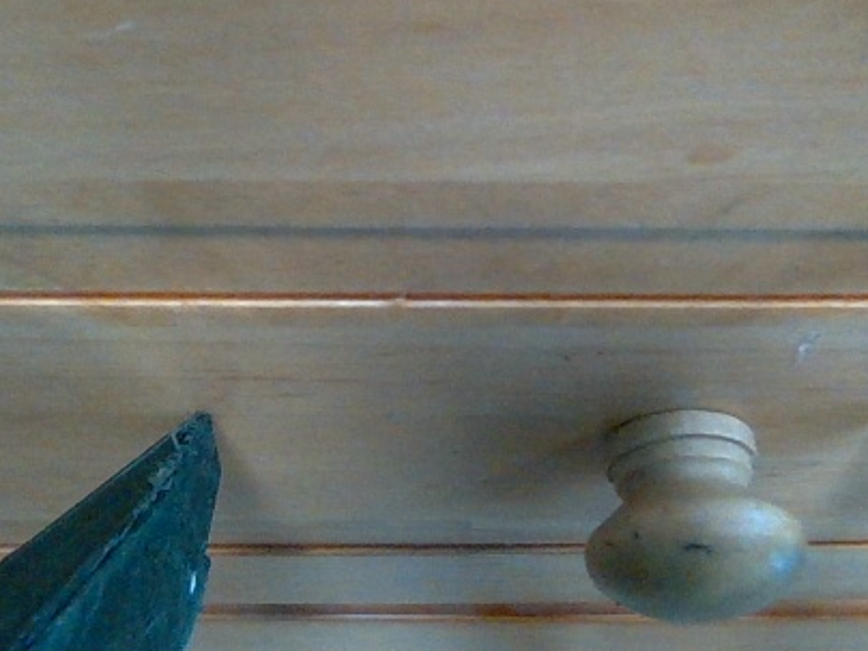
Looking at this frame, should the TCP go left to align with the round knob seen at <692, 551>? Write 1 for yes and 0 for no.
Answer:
0
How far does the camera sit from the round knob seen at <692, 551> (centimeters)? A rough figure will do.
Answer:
Roughly 9 cm.
